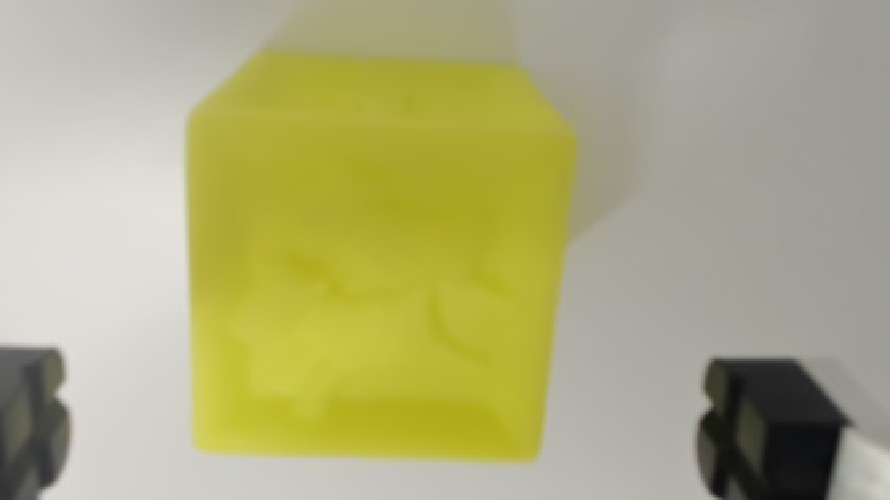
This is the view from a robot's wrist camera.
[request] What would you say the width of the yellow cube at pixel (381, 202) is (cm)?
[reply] The yellow cube at pixel (381, 202): about 5.3 cm.
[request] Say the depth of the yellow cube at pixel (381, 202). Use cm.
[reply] The yellow cube at pixel (381, 202) sits about 11.3 cm away.
